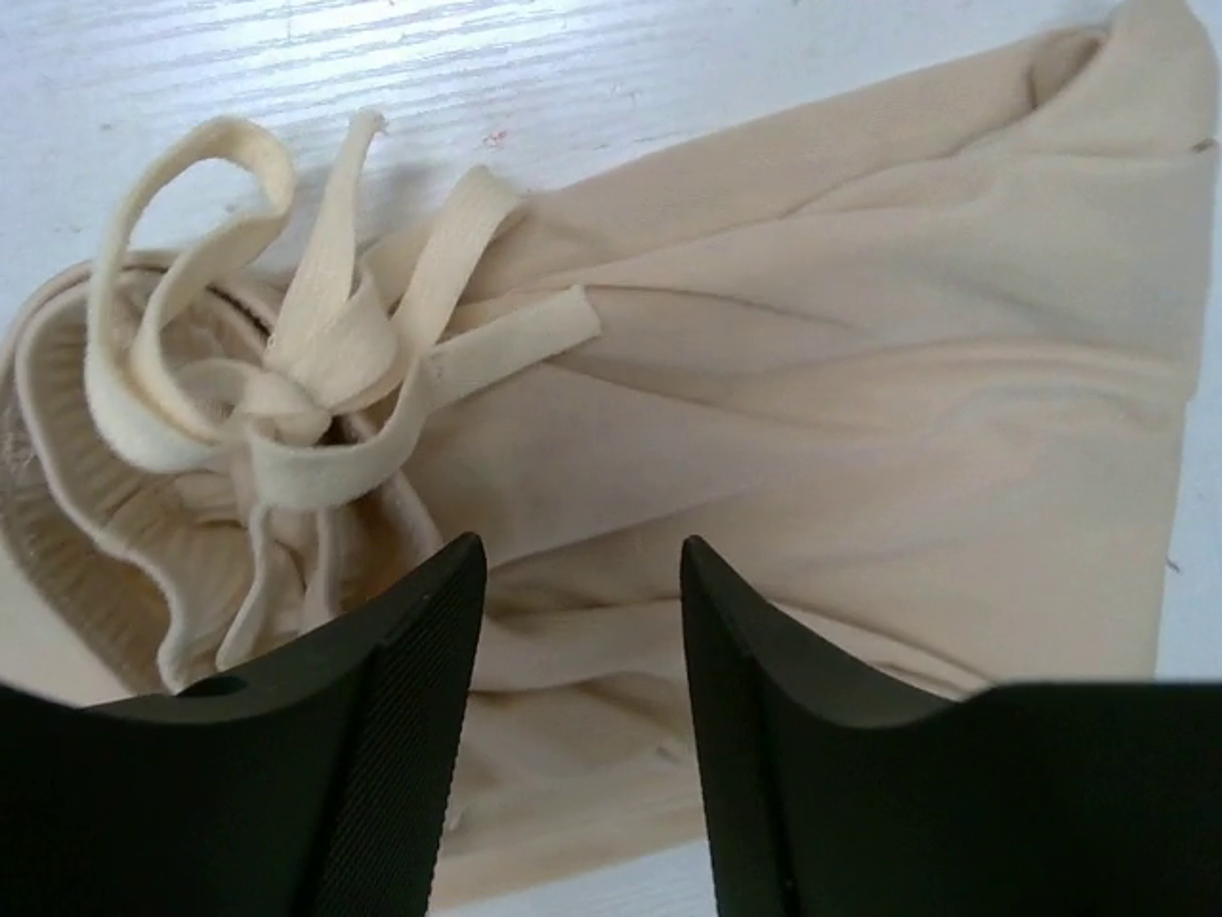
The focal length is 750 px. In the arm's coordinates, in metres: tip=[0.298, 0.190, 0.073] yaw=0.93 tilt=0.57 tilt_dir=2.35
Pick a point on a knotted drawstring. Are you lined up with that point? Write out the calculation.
Knotted drawstring: pixel (287, 390)
Going straight down, the gripper lands at: (569, 471)
Gap right in the image ~ -0.059 m
Gap up in the image ~ 0.030 m
Image right, in the arm's axes = (cos(yaw), sin(yaw)) = (cos(0.93), sin(0.93)) = (0.598, 0.802)
Image up, in the arm's axes = (-sin(yaw), cos(yaw)) = (-0.802, 0.598)
Move = gap right * image right + gap up * image up = -0.059 * (0.598, 0.802) + 0.030 * (-0.802, 0.598) = (-0.059, -0.029) m
Goal = tip + move = (0.298, 0.190) + (-0.059, -0.029) = (0.239, 0.161) m
Distance to move = sqrt((-0.059)**2 + (-0.029)**2) = 0.066 m
Lined up (within 0.02 m)? 0.066 >= 0.02, so no
